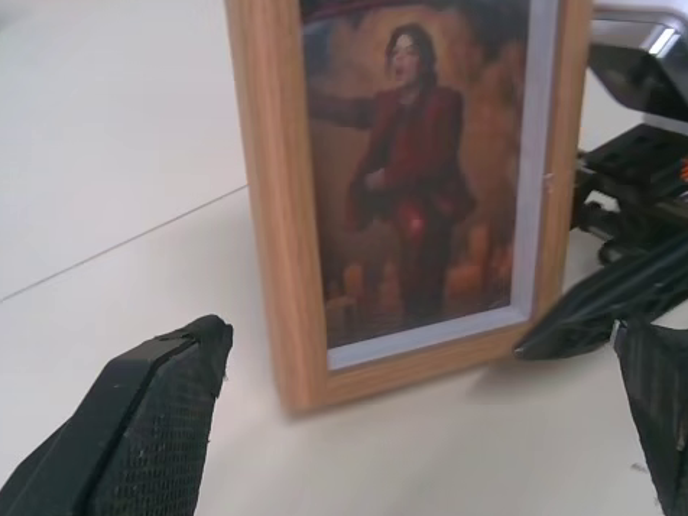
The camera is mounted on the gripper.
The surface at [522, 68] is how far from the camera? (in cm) About 18.3 cm
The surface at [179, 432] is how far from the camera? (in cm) About 8.1 cm
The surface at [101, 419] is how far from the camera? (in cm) About 6.7 cm
